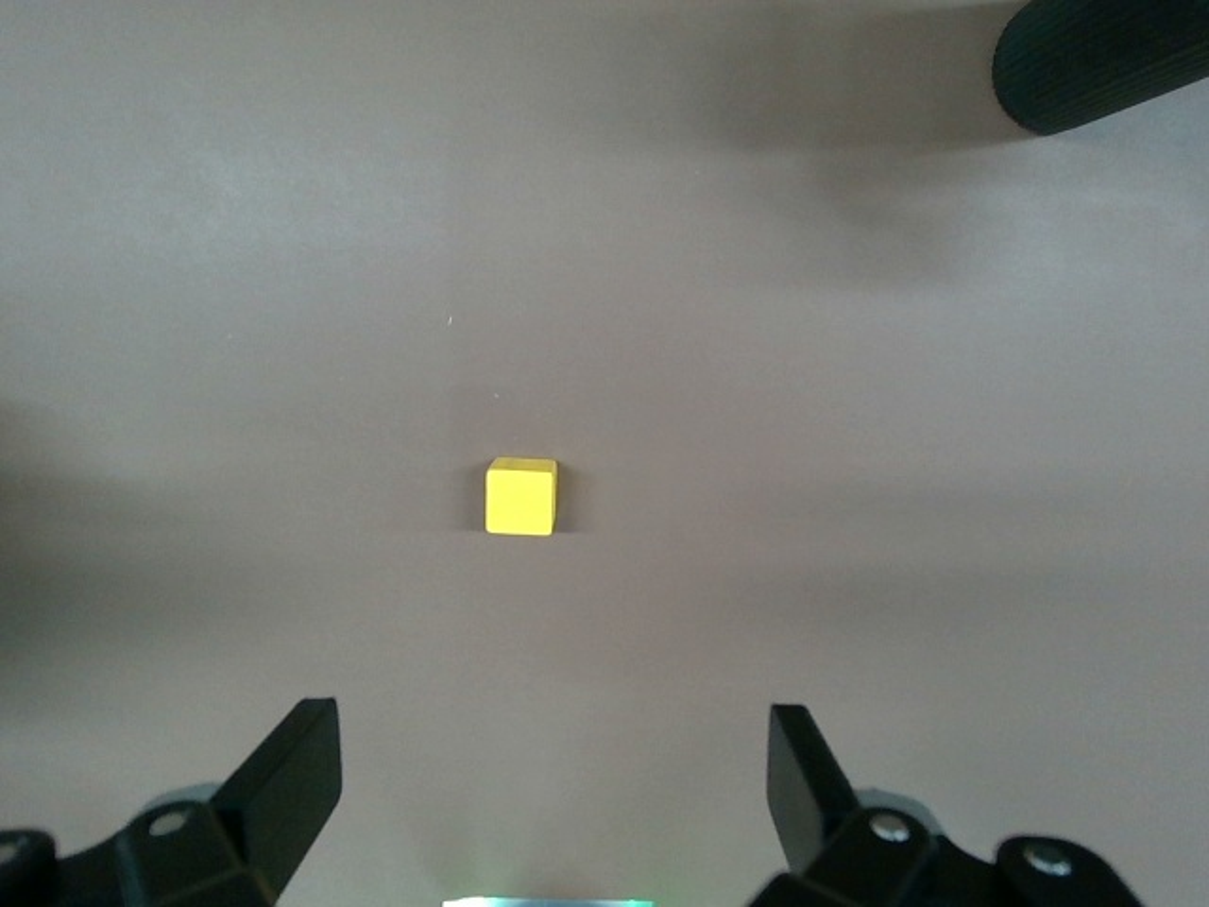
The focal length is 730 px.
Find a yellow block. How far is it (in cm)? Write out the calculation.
Pixel: (522, 497)
Opposite edges: (521, 458), (521, 535)
Span in the image = 535 − 458 = 77 px
Actual span ≈ 5.9 cm
Distance = focal length × actual span / span in the image = 730 × 5.9 / 77 = 55.9 cm
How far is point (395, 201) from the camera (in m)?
0.548
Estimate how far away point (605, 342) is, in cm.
56.9
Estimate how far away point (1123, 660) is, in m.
0.622
